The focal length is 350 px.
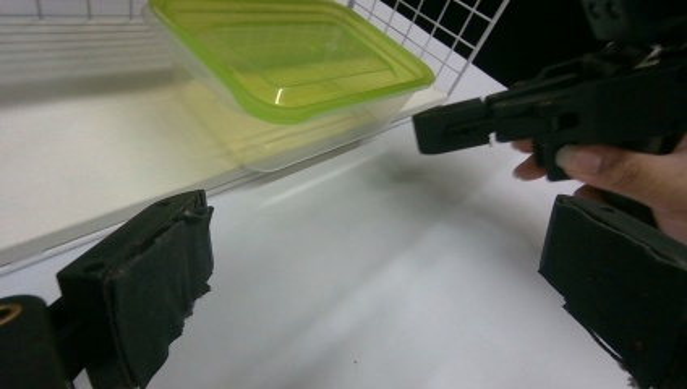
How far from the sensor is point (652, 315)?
0.208 feet

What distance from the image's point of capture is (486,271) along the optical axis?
0.221 metres

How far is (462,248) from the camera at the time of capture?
8.96 inches

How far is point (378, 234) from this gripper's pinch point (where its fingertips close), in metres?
0.099

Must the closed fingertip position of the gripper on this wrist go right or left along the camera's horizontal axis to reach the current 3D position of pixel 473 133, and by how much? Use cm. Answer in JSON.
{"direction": "right", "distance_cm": 6.2}

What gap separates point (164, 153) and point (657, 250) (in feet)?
0.615

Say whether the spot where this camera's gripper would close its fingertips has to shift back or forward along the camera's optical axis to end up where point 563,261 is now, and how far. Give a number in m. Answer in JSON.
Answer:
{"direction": "back", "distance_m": 0.030}

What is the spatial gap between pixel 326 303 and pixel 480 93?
36.4 cm

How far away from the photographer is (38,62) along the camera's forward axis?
0.187 meters

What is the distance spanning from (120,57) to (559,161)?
0.847ft

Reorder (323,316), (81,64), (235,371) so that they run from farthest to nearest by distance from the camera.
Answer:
1. (81,64)
2. (323,316)
3. (235,371)

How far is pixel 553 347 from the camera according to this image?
19.7cm

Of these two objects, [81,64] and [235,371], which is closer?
[235,371]

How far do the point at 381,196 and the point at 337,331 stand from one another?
0.328 feet

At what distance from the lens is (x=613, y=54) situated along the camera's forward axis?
18.5 centimetres

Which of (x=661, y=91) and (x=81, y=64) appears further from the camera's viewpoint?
(x=81, y=64)

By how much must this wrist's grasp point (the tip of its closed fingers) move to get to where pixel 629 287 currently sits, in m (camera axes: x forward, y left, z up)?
(-0.046, -0.046, -0.011)

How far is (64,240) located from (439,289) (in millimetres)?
179

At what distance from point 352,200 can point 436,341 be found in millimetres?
94

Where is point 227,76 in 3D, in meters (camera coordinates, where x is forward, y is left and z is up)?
(0.150, 0.050, 0.050)

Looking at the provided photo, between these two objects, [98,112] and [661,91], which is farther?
[98,112]

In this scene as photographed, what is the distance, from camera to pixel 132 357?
0.062 m

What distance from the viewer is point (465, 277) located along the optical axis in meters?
0.211

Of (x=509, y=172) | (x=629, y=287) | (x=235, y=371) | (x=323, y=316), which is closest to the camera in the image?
(x=629, y=287)

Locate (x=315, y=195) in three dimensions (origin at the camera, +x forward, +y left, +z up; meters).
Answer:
(0.213, 0.017, 0.000)

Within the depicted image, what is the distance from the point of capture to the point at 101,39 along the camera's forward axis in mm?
219

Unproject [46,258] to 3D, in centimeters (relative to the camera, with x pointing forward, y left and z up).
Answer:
(13.7, 11.7, -2.5)
